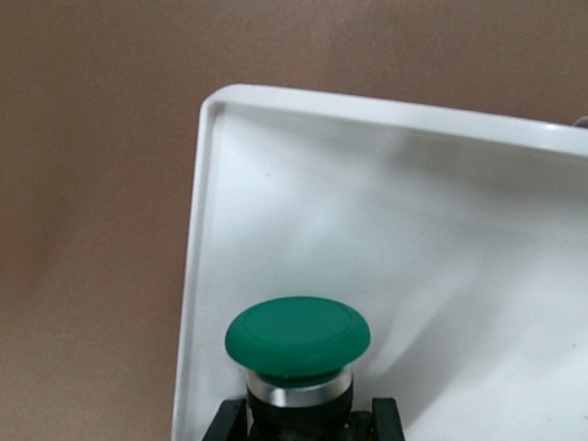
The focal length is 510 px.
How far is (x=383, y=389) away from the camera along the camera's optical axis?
0.502 ft

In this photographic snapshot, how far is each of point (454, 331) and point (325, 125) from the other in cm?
7.2

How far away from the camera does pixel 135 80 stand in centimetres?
22.3

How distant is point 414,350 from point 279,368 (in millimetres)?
49

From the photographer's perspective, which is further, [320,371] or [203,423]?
[203,423]

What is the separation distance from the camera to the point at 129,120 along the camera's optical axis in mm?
227

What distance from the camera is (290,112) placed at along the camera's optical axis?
0.421 feet

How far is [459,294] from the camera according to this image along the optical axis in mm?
144

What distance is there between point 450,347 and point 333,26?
0.459 feet

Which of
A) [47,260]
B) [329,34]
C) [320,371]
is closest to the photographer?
[320,371]

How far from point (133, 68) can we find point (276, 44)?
6.2 cm

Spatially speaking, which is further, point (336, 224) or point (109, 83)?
point (109, 83)

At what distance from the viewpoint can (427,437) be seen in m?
0.156

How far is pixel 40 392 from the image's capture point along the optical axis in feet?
0.846

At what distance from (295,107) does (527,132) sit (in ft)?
0.181

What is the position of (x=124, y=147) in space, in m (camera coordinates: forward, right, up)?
(0.230, -0.074, 0.032)

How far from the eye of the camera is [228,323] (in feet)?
0.486

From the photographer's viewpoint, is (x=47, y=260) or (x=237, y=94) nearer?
(x=237, y=94)

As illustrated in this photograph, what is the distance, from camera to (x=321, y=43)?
0.215m

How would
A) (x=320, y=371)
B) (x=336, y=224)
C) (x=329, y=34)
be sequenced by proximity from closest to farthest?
1. (x=320, y=371)
2. (x=336, y=224)
3. (x=329, y=34)

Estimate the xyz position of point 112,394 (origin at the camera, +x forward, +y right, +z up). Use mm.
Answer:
(256, -90, -87)

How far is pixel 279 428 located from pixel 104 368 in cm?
15.6

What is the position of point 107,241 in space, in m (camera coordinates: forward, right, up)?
(0.240, -0.085, -0.010)
